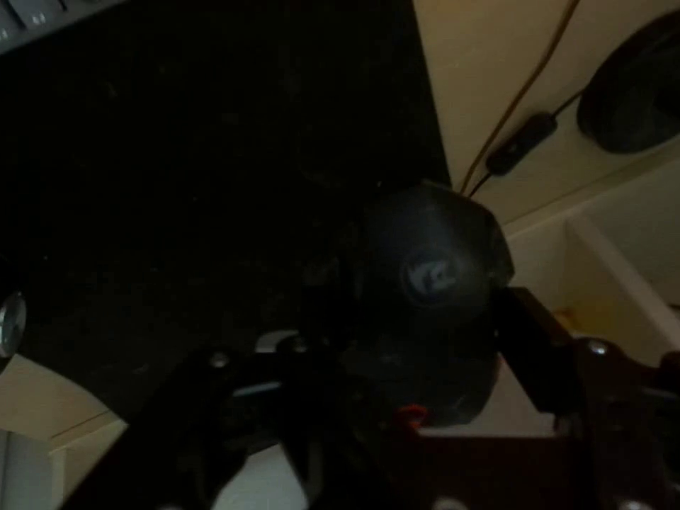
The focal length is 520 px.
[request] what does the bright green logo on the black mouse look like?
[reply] the logo isn't green, it's a whitish animal-like shape.
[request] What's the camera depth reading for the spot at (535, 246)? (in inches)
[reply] approx. 20.6 inches
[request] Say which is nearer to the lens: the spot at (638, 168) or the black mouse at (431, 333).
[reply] the black mouse at (431, 333)
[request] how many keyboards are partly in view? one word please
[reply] one
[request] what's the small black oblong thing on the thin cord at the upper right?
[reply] an inline cord switch
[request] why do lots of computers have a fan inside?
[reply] it moves air through to keep the parts from overheating.
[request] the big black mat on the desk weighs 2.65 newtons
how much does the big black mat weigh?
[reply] 2.65 newtons
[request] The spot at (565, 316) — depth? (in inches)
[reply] approx. 24.0 inches
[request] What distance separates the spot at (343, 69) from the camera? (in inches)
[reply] approx. 12.8 inches
